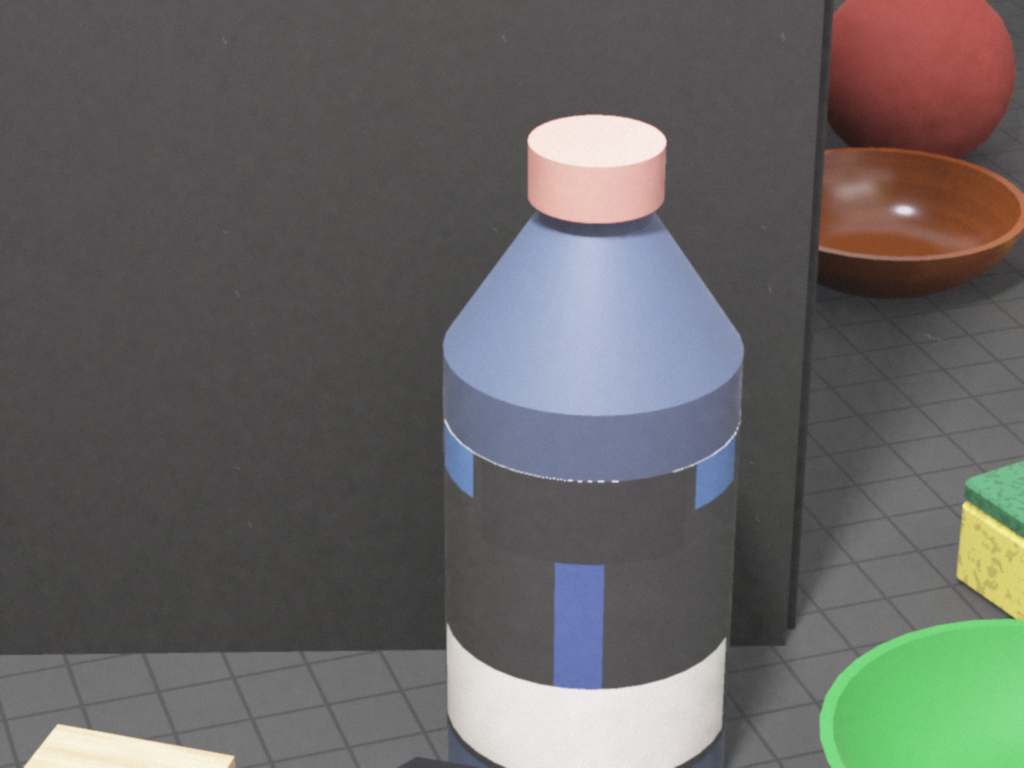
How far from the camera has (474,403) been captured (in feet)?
1.870

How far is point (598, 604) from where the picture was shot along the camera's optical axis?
1.898ft

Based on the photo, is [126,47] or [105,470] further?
[105,470]

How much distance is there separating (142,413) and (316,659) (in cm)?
8.2

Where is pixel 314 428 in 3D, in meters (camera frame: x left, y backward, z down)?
(0.050, -0.651, 0.011)

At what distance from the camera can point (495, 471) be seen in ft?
1.877

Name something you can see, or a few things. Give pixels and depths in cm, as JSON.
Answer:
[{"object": "bowl", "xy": [911, 222], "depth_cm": 91.6}]

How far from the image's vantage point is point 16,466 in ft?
2.146

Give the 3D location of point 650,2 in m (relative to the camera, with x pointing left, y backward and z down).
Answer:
(-0.032, -0.602, -0.089)

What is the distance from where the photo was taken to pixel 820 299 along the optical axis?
34.42 inches

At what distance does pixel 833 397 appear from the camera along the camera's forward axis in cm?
81.1

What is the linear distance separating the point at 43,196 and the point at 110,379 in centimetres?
5.1

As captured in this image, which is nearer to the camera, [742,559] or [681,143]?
[681,143]

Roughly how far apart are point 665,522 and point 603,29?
0.388 feet

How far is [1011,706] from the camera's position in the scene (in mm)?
643

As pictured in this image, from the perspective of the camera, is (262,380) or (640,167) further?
(262,380)

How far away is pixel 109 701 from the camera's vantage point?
2.168 ft

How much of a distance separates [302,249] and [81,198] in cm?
5.4
